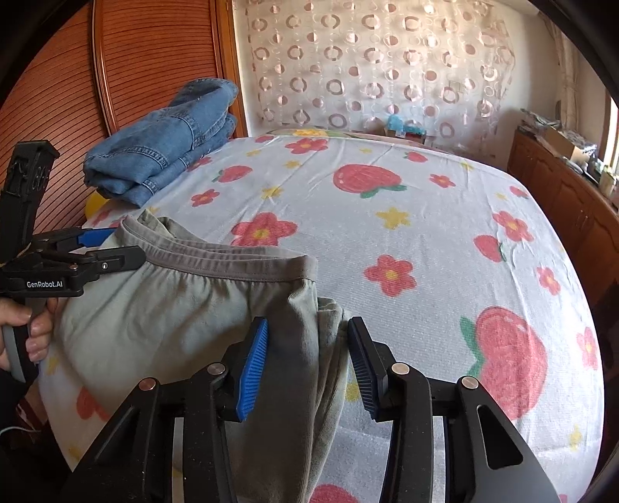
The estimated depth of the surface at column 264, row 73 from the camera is 1.637 metres.
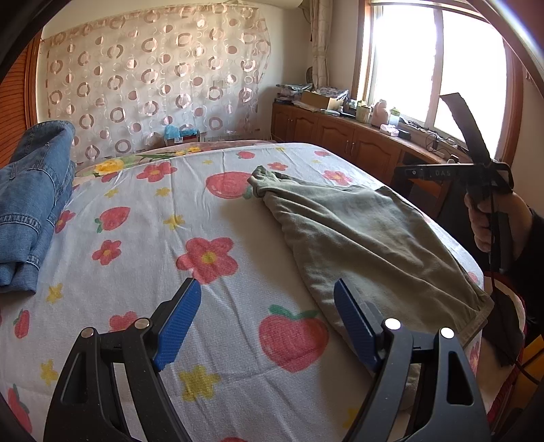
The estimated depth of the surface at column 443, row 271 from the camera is 0.177 metres.
